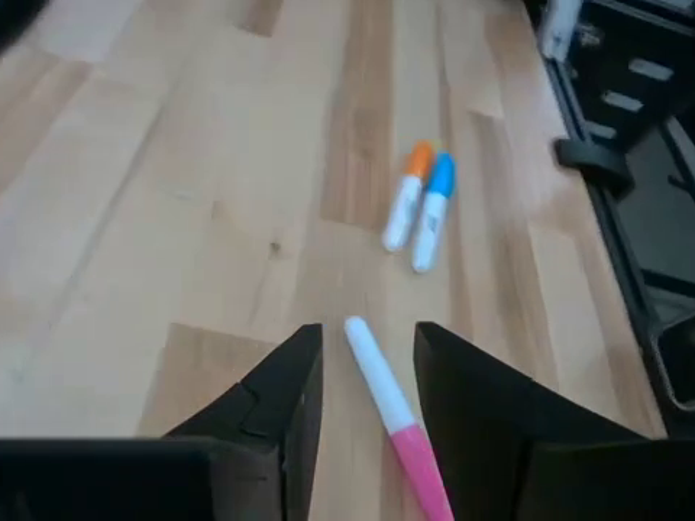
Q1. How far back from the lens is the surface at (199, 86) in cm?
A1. About 27.3 centimetres.

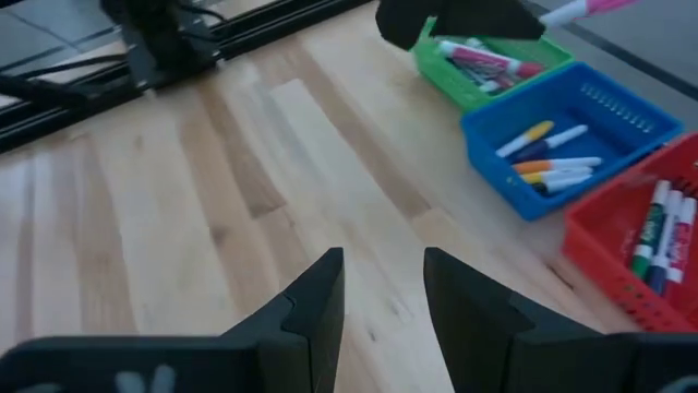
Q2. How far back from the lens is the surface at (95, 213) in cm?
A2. About 39.3 centimetres.

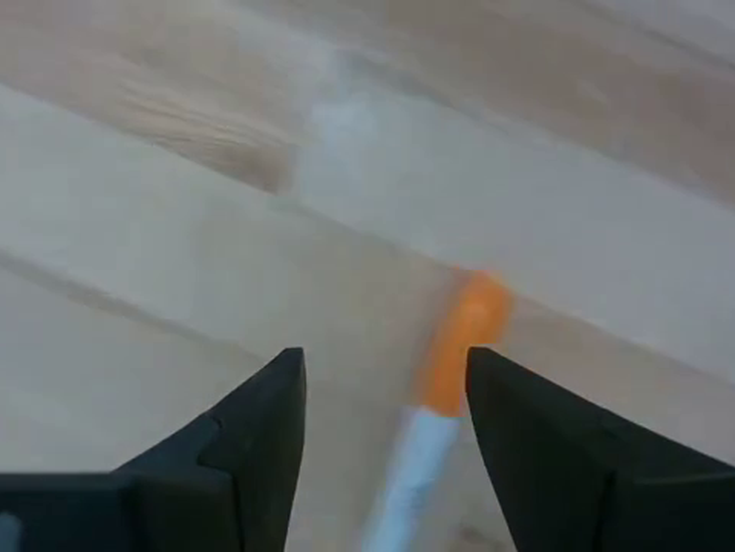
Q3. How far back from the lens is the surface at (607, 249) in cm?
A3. About 14.0 centimetres.

